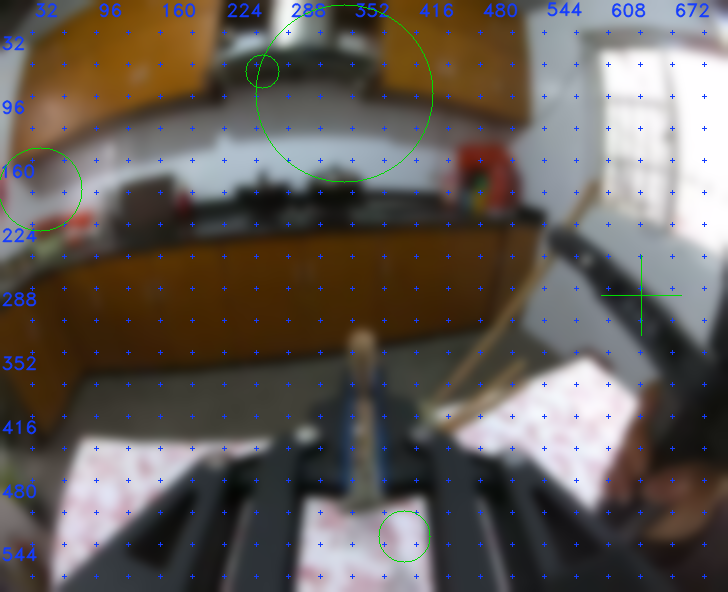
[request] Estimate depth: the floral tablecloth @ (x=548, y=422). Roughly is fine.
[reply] 0.5 meters
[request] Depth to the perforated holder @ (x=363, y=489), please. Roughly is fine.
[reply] 0.3 meters
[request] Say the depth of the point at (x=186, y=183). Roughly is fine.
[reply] 1.5 meters
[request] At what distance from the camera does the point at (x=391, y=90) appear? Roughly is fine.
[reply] 1.3 meters
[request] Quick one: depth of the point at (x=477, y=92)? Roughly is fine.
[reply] 1.4 meters
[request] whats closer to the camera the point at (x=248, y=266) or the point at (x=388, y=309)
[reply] The point at (x=248, y=266)
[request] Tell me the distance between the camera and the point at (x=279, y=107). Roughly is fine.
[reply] 1.5 meters
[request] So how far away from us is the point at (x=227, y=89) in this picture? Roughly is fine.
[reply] 1.3 meters
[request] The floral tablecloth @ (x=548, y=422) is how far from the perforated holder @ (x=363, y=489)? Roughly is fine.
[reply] 0.4 meters
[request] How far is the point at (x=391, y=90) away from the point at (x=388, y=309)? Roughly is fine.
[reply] 1.2 meters
